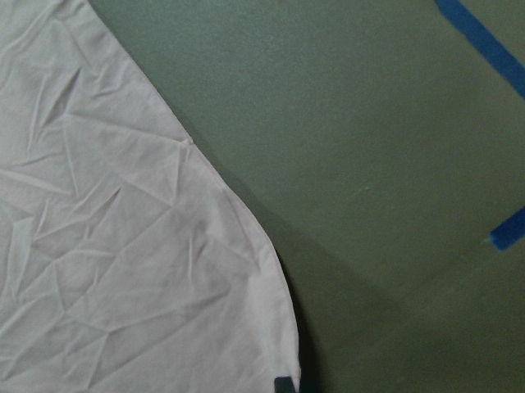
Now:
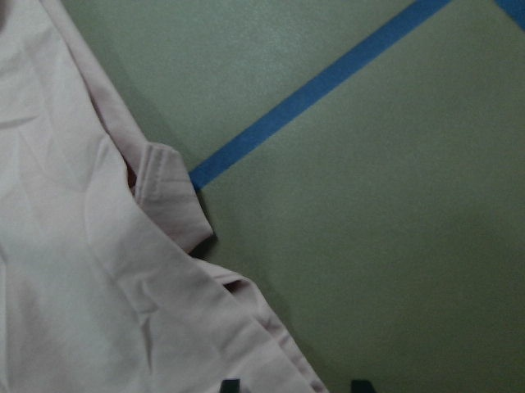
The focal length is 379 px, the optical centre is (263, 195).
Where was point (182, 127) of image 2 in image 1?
out of view
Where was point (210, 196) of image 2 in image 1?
out of view
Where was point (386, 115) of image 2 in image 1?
out of view
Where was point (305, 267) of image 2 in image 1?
out of view
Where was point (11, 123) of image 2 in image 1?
out of view
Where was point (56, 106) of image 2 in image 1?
out of view
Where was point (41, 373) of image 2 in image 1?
out of view
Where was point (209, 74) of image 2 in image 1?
out of view
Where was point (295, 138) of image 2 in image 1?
out of view
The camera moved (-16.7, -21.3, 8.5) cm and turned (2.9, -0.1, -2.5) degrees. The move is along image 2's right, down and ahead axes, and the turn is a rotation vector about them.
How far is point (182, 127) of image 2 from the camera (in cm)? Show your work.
Same point in image 1: out of view, so can't triangulate
Depth by eye ≈ 18.0 cm
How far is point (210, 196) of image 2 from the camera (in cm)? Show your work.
Same point in image 1: out of view, so can't triangulate
Depth by eye ≈ 17.3 cm
